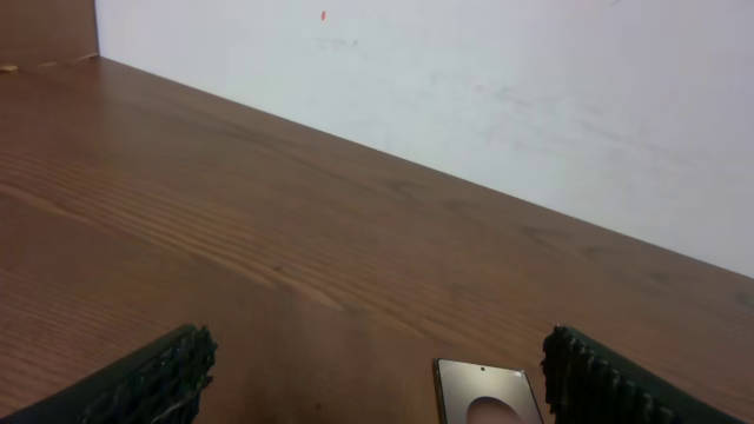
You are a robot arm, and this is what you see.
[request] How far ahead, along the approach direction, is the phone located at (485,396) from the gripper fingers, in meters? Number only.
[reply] 0.119
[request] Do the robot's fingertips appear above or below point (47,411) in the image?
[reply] above
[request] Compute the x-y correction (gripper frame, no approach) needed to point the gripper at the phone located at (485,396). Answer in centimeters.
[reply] right: 7.7; down: 16.9
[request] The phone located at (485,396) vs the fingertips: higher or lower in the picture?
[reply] lower
